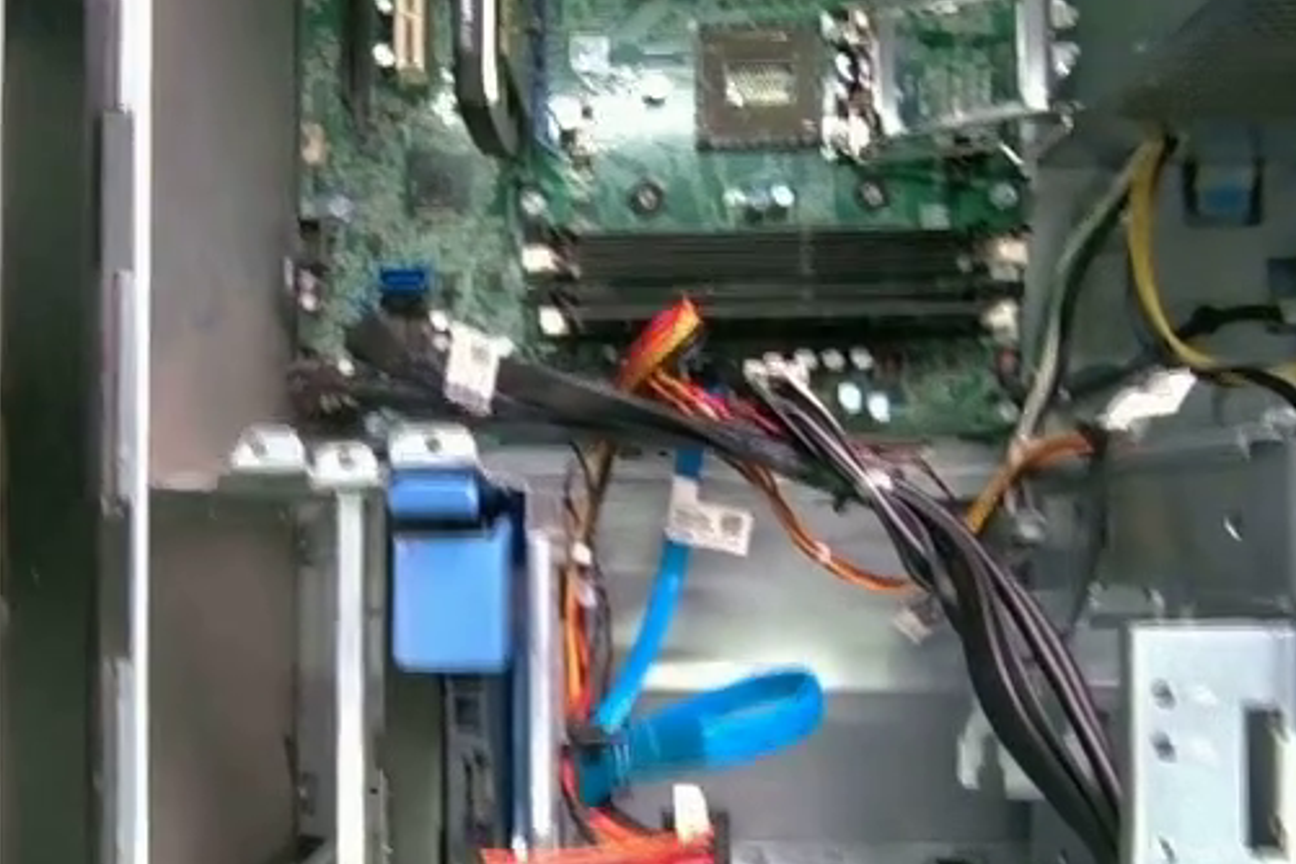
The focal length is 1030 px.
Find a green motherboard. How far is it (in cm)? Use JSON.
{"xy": [764, 68], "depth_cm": 34.2}
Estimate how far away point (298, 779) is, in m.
0.35
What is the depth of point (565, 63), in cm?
34.7
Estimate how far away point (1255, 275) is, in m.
0.34
